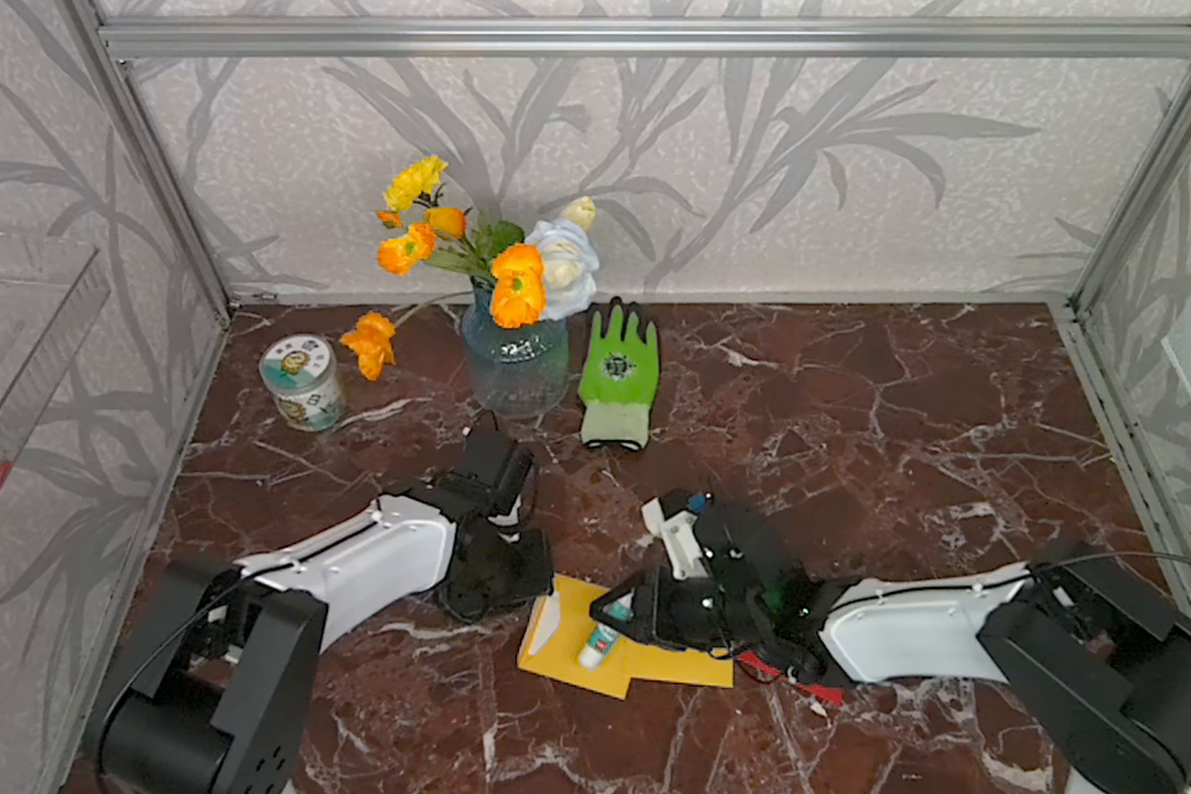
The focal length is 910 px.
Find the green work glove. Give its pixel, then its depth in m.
(618, 382), 1.135 m
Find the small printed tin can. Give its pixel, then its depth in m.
(305, 382), 1.050 m
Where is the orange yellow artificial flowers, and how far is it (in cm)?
(548, 271), 79.7 cm
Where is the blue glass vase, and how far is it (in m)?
(496, 353), 1.029 m
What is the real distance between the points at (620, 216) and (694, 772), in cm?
66.8
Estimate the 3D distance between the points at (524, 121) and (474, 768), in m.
0.70
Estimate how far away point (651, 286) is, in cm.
126.9
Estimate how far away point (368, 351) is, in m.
0.84
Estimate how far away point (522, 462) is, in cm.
79.6
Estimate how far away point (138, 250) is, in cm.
107.9
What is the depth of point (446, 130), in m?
1.07
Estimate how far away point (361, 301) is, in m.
1.25
